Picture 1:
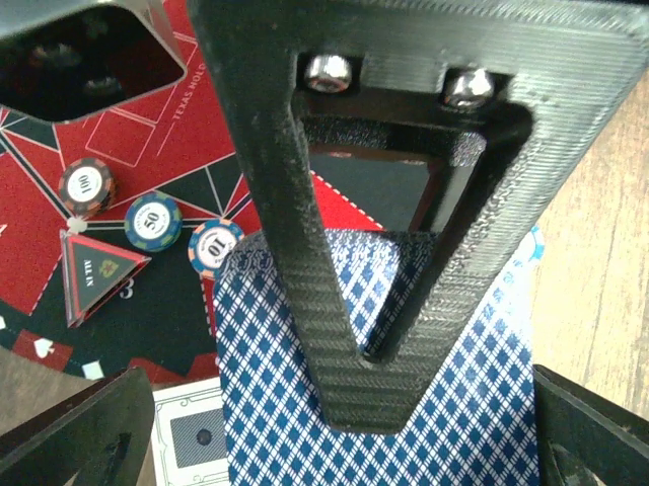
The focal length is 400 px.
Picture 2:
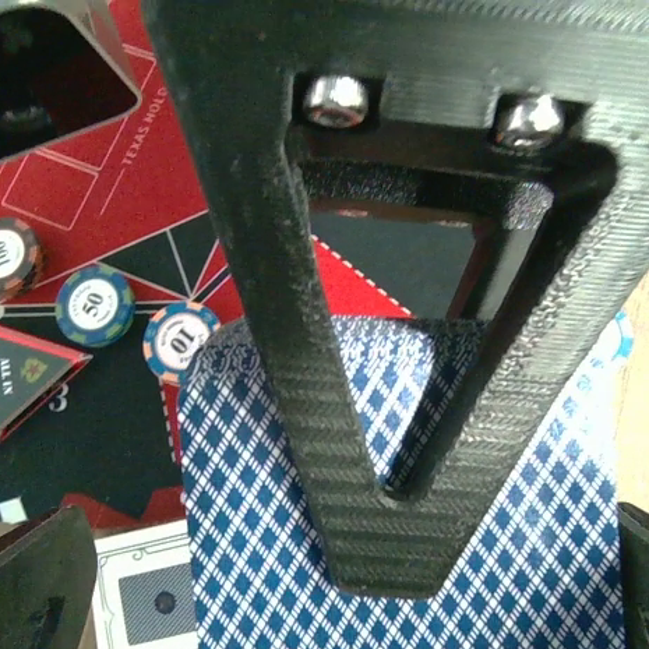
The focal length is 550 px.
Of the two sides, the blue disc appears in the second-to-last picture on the left.
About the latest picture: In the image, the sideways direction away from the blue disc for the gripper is right.
